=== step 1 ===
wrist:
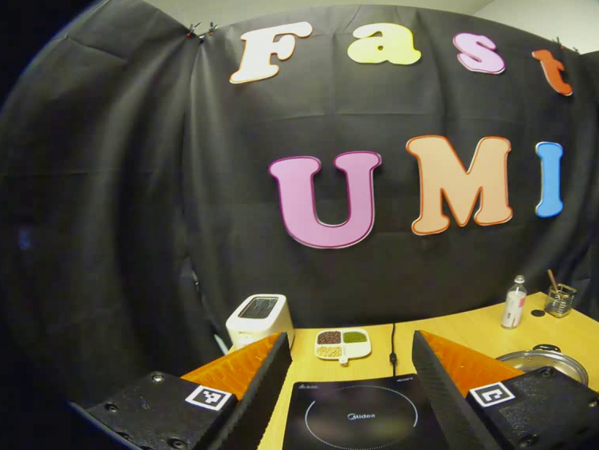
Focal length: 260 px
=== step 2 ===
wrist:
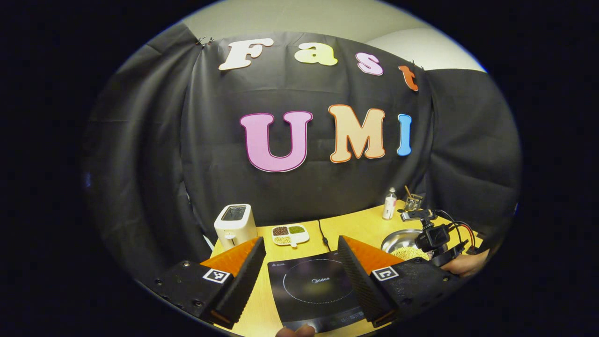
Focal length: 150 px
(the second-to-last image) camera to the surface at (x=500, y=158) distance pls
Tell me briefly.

52.2 centimetres.

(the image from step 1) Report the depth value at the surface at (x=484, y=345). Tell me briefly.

Approximately 45.3 centimetres.

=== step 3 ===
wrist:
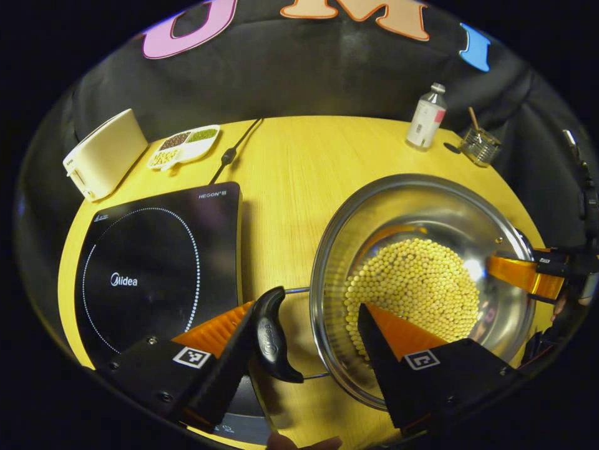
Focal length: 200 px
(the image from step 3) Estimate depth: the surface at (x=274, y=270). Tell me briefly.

Looks like 19.7 centimetres.

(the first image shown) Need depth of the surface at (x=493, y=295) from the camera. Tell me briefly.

The camera is 62.0 centimetres from the surface at (x=493, y=295).

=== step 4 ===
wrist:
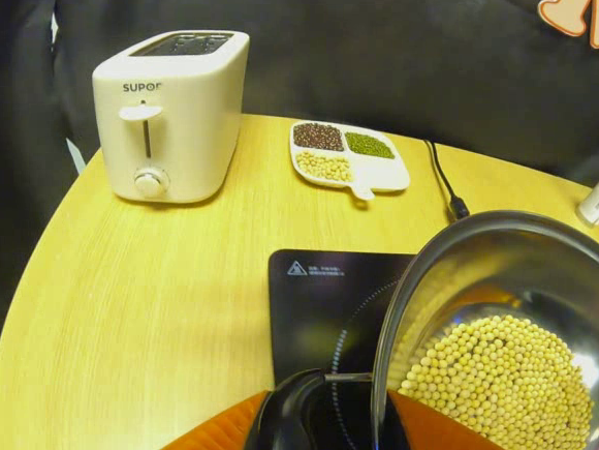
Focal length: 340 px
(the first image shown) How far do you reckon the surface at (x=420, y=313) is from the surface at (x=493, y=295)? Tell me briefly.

Looks like 27.7 centimetres.

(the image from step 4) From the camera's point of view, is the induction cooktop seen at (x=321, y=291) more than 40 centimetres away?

no

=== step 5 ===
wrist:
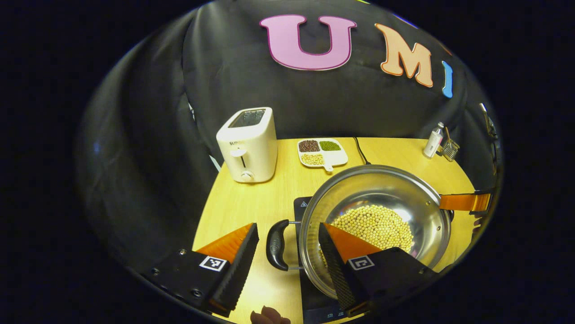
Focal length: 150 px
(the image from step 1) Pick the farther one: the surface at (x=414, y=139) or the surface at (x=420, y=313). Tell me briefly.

I'd go with the surface at (x=420, y=313).

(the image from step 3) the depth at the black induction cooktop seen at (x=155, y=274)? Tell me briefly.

Maybe 14.7 centimetres.

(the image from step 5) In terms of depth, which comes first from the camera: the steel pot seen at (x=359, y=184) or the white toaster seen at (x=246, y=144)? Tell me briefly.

The nearer one is the steel pot.

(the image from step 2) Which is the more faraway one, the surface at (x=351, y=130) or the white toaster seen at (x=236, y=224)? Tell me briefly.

The surface at (x=351, y=130) is the farther one.

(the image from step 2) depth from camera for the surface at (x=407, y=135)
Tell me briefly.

Somewhere near 72.2 centimetres.

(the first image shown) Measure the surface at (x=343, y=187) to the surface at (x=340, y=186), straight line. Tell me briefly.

Looks like 0.9 centimetres.

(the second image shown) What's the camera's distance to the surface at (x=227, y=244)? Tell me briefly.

Around 41.7 centimetres.

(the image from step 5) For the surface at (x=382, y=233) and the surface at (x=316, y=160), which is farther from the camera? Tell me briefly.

The surface at (x=316, y=160) is farther.

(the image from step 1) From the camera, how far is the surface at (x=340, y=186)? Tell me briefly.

About 64.7 centimetres.

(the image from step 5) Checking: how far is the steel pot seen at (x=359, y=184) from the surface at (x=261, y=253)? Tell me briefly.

The distance is about 23.1 centimetres.

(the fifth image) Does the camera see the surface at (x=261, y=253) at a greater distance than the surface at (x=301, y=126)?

no

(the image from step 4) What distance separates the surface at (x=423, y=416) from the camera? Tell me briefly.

Around 9.8 centimetres.

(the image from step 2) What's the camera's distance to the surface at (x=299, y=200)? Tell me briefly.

It's roughly 68.1 centimetres from the lens.

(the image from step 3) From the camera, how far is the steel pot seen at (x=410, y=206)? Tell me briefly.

Looks like 18.7 centimetres.

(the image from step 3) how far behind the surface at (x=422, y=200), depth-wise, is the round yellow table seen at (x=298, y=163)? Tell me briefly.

My estimate is 12.0 centimetres.

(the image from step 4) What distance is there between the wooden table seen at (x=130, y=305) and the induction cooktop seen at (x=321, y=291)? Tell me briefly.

Close to 15.1 centimetres.

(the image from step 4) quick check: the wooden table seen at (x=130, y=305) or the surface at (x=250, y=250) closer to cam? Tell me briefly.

Closer: the wooden table seen at (x=130, y=305)

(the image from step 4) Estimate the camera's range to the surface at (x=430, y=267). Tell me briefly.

It's roughly 15.1 centimetres from the lens.

